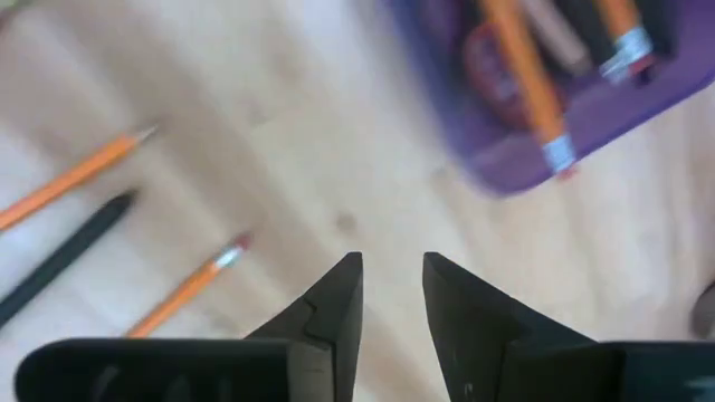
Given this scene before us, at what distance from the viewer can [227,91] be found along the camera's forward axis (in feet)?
0.55

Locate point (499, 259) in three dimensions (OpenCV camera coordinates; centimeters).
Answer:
(9.0, 3.7, 23.3)

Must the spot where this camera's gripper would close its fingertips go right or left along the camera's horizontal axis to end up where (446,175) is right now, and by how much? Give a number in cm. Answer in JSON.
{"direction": "right", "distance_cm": 3.8}

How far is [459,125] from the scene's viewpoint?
0.19 m

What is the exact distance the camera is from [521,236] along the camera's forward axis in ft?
0.75

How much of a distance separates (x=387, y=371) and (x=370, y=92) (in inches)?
7.44

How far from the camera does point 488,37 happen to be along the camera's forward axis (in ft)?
0.55

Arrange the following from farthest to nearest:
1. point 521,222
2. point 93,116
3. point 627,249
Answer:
point 627,249 → point 521,222 → point 93,116

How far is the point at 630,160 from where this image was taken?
8.65 inches

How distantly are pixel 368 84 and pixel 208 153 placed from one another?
85 millimetres

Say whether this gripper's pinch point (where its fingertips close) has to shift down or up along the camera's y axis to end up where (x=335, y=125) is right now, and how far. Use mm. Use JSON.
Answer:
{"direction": "up", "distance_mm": 57}

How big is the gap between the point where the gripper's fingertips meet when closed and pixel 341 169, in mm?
93

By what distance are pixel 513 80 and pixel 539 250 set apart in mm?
114

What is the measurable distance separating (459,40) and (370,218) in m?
0.10

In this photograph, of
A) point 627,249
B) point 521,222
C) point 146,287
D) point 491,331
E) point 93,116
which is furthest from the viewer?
point 627,249

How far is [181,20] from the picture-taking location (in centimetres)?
15.5

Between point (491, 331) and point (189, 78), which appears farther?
point (189, 78)

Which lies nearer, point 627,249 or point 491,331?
point 491,331

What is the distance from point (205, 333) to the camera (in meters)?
0.22

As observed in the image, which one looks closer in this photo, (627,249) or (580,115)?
(580,115)

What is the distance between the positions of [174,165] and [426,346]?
0.20 meters

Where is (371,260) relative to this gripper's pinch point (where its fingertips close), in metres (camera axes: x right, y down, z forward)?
(-0.004, 0.016, 0.108)

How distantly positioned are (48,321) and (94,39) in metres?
0.15

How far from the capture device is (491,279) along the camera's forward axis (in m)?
0.24

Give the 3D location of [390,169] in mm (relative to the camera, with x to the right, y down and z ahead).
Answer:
(16, -18, 197)

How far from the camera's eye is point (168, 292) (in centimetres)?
20.3

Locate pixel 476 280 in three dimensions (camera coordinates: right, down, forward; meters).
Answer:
(0.027, 0.018, 0.085)
